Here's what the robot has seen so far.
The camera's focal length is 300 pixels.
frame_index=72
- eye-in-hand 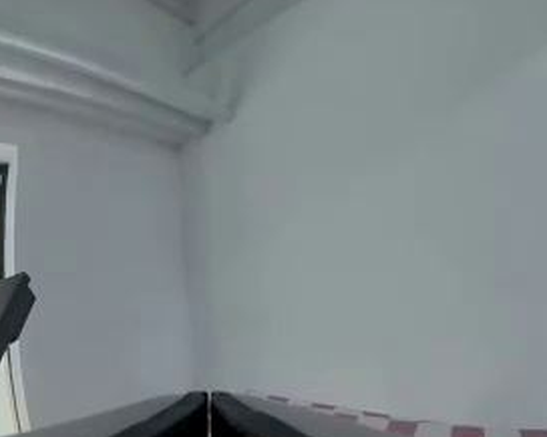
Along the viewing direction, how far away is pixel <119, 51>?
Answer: 1.61 m.
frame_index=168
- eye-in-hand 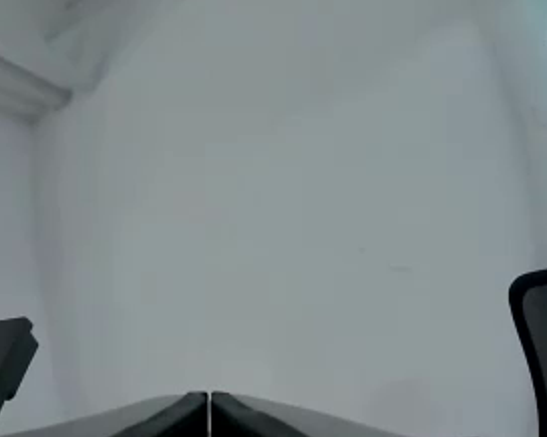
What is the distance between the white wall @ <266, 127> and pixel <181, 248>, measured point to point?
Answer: 0.56 m.
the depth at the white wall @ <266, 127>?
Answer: 1.09 m.
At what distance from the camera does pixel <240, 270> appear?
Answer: 1.08 m.
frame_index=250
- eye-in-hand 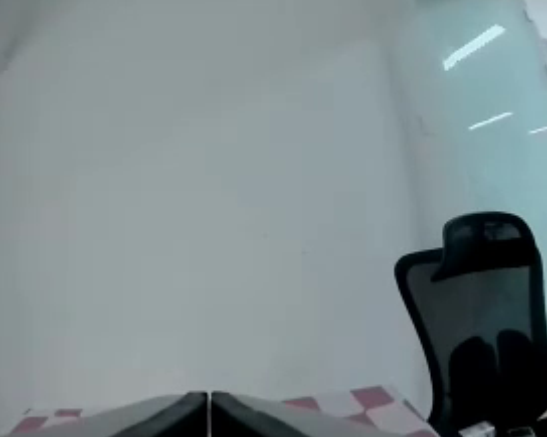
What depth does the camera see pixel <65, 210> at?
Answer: 1.00 m.
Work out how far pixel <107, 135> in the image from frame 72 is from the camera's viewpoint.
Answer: 1.55 m.
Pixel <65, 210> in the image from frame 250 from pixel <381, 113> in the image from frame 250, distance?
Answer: 1.30 m.
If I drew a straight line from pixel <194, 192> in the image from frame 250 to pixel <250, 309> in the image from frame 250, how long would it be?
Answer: 0.48 m.
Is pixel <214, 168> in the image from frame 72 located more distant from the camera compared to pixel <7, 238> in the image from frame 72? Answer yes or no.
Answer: Yes.
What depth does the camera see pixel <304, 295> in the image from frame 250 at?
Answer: 1.12 m.
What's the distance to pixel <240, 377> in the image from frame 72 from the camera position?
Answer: 1.55 m.
